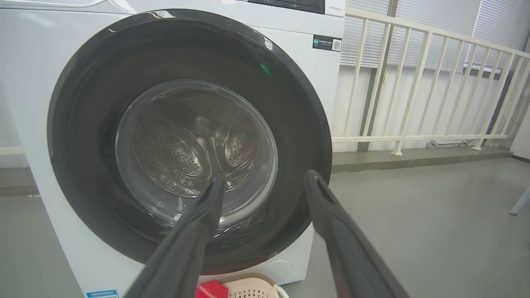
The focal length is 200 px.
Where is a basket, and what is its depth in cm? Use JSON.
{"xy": [251, 284], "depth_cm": 51.5}
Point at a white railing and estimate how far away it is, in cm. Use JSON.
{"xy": [462, 127], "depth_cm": 161.7}
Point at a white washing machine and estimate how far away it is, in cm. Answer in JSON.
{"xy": [153, 96], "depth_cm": 35.7}
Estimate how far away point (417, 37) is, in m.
1.29
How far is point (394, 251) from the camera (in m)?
0.84
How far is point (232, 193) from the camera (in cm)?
48.1
